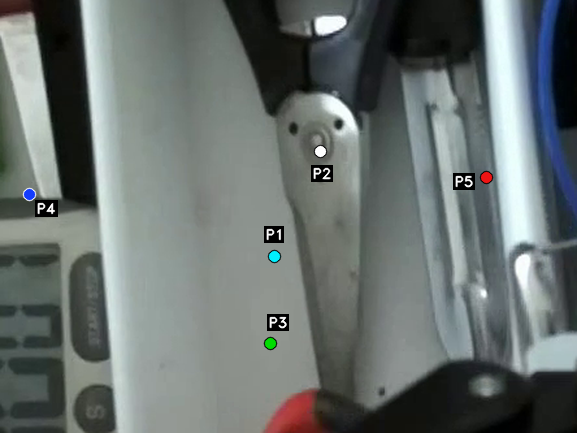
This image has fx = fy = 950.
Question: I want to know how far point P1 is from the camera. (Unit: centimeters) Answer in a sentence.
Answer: The range from the camera to point P1 is 25.1 centimetres.

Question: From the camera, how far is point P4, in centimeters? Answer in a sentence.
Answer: Relative to the camera, point P4 sits at a depth of 26.5 centimetres.

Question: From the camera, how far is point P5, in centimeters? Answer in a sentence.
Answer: Seen from the camera, point P5 lies at a depth of 23.2 centimetres.

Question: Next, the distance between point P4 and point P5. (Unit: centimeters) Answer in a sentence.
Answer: Point P4 and point P5 are 11.9 centimetres apart.

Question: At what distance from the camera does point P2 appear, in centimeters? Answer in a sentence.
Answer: Along the camera's viewing axis, point P2 is 23.8 centimetres out.

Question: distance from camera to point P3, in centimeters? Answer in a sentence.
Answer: Measured from the camera, point P3 is 25.0 centimetres away.

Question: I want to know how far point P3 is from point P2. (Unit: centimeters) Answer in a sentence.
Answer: The segment joining point P3 and point P2 has a length of 5.2 centimetres.

